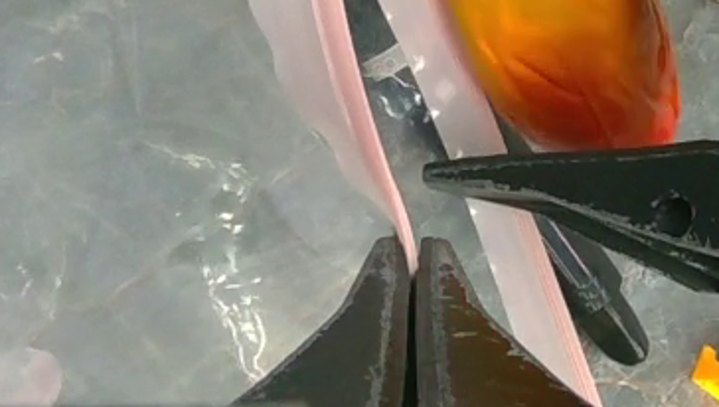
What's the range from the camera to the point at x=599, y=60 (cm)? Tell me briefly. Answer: The depth of the point at x=599, y=60 is 17.6cm.
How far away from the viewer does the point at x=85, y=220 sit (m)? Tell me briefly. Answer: The camera is separated from the point at x=85, y=220 by 0.301m.
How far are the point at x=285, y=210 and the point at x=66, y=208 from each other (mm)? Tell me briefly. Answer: The Euclidean distance from the point at x=285, y=210 to the point at x=66, y=208 measures 78mm.
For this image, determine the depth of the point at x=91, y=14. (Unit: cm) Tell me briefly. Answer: The distance from the camera to the point at x=91, y=14 is 31.1cm.
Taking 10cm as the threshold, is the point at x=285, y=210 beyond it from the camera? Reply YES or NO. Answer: YES
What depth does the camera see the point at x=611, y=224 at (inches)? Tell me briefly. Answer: Along the camera's viewing axis, the point at x=611, y=224 is 6.6in out.
